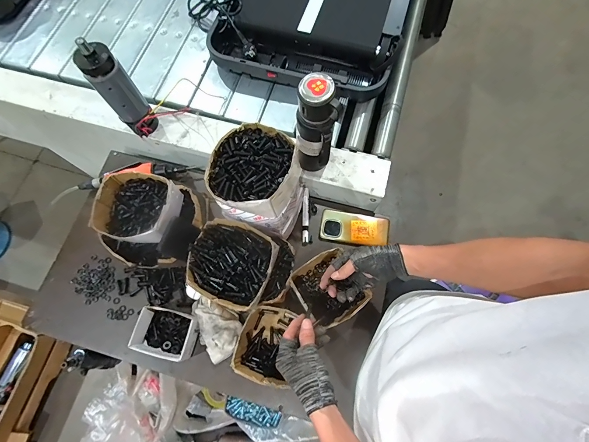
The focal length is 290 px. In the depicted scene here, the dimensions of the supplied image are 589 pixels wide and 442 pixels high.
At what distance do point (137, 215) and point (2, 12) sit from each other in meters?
0.872

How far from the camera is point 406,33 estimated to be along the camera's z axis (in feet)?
2.600

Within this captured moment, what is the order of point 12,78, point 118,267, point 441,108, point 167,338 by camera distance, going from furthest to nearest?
point 441,108 > point 12,78 > point 118,267 > point 167,338

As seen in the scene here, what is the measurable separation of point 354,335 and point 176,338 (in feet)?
1.285

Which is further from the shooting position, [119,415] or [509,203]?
[509,203]

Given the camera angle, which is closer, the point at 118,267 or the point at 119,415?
the point at 118,267

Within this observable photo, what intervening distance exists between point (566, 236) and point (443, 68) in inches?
44.01

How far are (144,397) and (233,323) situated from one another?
380mm

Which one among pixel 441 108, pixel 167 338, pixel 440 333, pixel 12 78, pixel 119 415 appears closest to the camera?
pixel 440 333

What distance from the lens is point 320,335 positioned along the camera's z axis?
497mm

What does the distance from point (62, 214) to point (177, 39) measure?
1.138 m

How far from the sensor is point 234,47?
0.792 metres

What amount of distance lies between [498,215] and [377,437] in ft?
4.618

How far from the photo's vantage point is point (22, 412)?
1.112 metres

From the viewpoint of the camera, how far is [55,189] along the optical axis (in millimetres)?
1475

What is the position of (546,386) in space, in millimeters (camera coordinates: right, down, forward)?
(193, 126, 221)

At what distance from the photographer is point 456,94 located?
1716mm

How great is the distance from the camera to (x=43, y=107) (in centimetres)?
78.2

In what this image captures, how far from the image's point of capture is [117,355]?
25.72 inches

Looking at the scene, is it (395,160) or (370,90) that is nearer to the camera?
(370,90)

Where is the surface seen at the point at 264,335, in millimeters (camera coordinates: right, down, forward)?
(-68, 257, 645)

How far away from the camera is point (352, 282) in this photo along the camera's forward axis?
55.3cm

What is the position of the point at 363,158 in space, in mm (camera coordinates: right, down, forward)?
(169, -153, 710)
